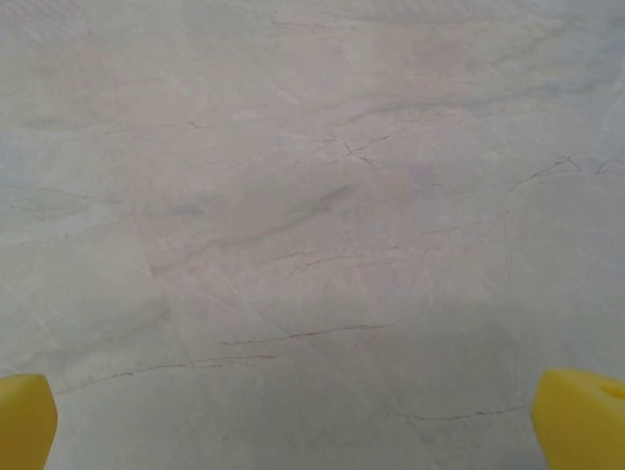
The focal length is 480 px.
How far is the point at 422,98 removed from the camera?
25.8 cm

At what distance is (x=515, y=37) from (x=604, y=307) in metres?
0.180

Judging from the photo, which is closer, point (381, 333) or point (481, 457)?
point (481, 457)

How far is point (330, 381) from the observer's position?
0.551 ft

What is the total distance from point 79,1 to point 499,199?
0.343 m

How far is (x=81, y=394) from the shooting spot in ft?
0.554

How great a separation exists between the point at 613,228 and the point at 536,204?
0.098 ft

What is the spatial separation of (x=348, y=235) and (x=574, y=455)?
12.9 cm

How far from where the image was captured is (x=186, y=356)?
0.577ft

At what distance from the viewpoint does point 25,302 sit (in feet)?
0.634

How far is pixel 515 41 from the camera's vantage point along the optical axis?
285 millimetres

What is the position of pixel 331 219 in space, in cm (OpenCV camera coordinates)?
(0.8, -0.7, 21.1)

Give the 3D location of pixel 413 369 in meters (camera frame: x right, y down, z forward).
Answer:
(0.034, 0.046, 0.169)

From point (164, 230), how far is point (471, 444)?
0.146 metres

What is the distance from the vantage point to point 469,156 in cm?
22.9

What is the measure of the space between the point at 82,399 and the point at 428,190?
16.2 cm

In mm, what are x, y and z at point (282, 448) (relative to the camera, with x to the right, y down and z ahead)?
(-10, 68, 155)

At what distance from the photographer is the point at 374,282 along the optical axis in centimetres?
19.0

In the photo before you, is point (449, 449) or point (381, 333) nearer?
point (449, 449)

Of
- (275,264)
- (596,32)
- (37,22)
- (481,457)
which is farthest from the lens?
(37,22)

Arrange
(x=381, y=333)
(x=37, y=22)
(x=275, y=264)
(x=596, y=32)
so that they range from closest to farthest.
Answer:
(x=381, y=333)
(x=275, y=264)
(x=596, y=32)
(x=37, y=22)

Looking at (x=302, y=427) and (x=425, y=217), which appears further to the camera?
(x=425, y=217)

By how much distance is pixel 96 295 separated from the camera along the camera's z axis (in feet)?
0.634
